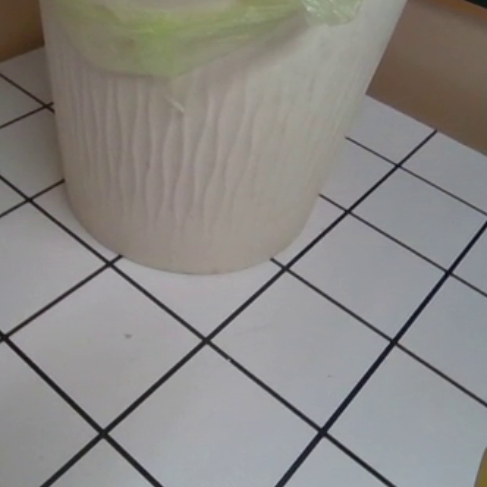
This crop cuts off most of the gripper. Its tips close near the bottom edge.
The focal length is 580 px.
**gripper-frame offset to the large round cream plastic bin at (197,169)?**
right by 0.6 cm / down by 4.5 cm / forward by 30.4 cm

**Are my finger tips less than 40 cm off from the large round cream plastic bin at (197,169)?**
yep

